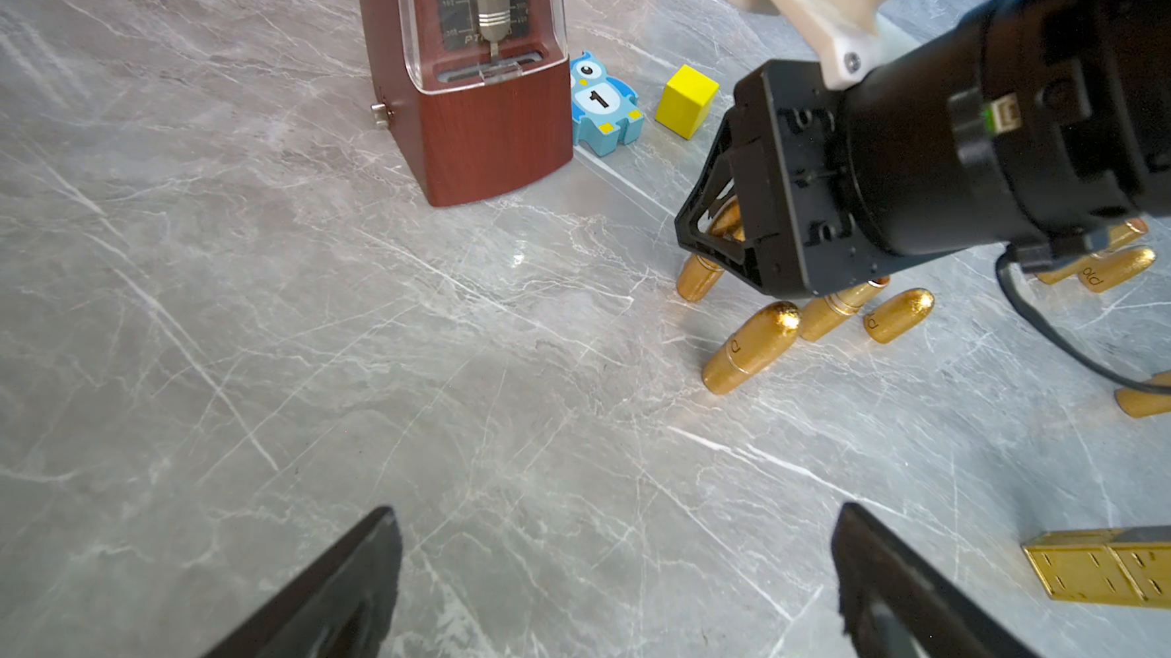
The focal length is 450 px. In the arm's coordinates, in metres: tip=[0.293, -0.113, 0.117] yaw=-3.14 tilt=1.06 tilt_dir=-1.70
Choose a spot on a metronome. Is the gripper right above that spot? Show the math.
Metronome: at (495, 142)
Spot straight below the gripper: (563, 553)
Error right in the image: about -0.052 m
Error up in the image: about 0.171 m
Image right, in the arm's axes = (cos(yaw), sin(yaw)) = (cos(-3.14), sin(-3.14)) = (-1.000, -0.002)
Image up, in the arm's axes = (-sin(yaw), cos(yaw)) = (0.002, -1.000)
Move = error right * image right + error up * image up = -0.052 * (-1.000, -0.002) + 0.171 * (0.002, -1.000) = (0.052, -0.171) m
Target = tip + move = (0.293, -0.113) + (0.052, -0.171) = (0.345, -0.284) m
Length of the move = sqrt(0.052^2 + (-0.171)^2) = 0.179 m
Lined up (within 0.02 m)? 0.179 >= 0.02, so no
